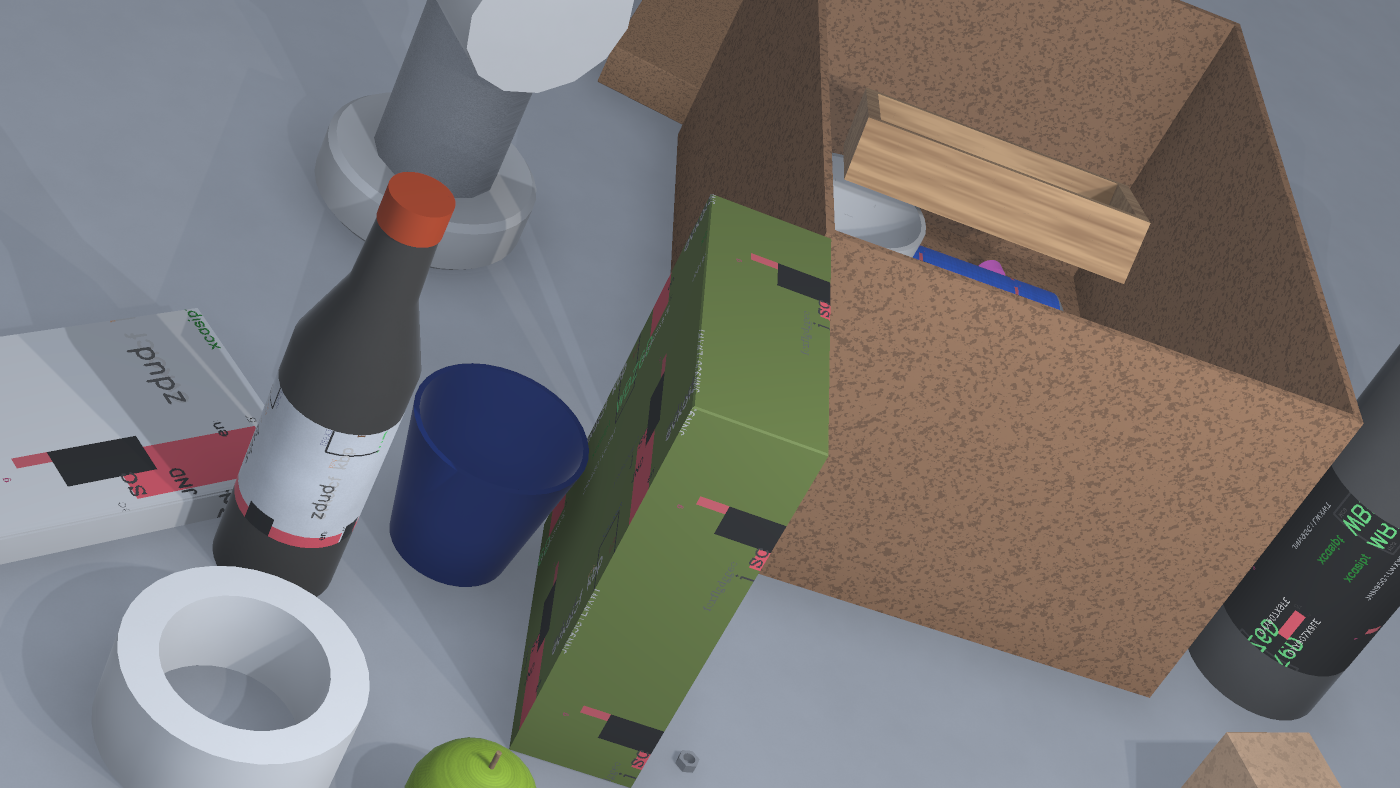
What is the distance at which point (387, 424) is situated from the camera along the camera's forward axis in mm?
1055

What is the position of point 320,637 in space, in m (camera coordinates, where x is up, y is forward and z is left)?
(-0.108, 1.043, 0.169)

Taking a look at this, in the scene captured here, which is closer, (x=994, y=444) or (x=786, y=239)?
(x=786, y=239)

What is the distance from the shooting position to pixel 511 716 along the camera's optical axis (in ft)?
3.68

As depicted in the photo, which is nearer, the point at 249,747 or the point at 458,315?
the point at 249,747

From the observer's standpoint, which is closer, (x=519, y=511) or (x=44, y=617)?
(x=44, y=617)

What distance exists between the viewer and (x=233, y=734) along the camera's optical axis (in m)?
0.98

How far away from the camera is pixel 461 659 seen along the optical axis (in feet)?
3.72

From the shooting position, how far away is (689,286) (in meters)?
1.07

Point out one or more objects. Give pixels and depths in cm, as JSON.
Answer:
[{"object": "cup", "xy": [493, 447], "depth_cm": 119.7}, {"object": "bottle", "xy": [337, 400], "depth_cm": 103.3}]

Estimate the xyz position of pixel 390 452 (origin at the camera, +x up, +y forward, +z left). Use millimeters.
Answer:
(-31, 1223, 162)

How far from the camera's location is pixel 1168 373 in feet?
3.85

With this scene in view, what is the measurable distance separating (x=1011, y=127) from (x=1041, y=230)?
0.746ft

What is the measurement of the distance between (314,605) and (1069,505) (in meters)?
0.41

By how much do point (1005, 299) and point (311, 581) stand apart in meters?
0.36

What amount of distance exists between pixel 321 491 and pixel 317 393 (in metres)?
0.06

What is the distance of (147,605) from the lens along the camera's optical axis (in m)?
1.02

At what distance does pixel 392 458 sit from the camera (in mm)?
1221
